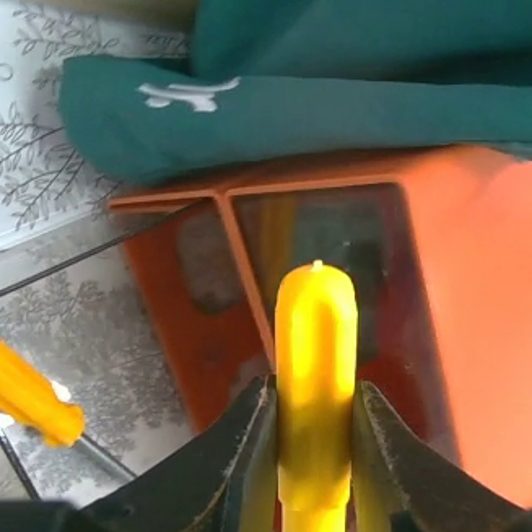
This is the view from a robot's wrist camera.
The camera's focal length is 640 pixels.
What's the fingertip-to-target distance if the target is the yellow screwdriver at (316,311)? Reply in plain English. Estimated at 3.1 cm.
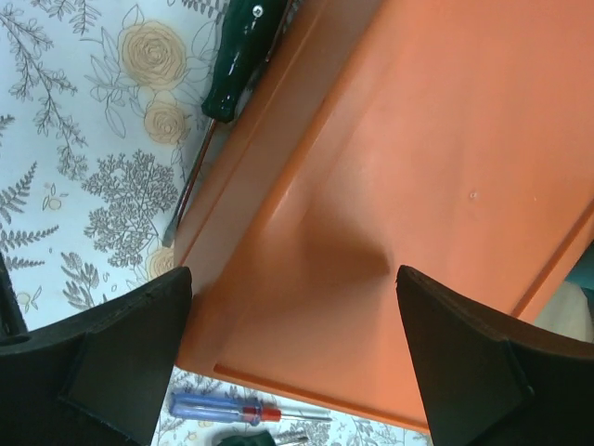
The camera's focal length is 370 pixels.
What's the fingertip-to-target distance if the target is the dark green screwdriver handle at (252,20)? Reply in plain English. Estimated at 15.7 cm.
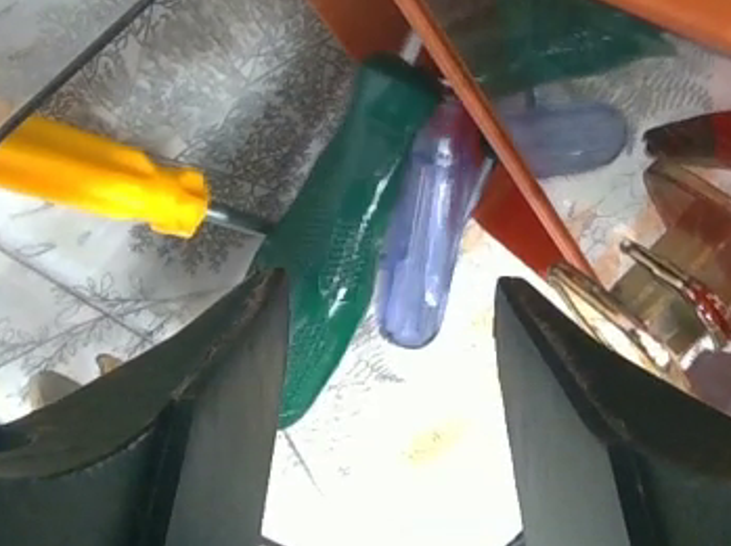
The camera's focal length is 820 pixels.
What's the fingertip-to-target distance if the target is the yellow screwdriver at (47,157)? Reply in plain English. Estimated at 7.5 cm.
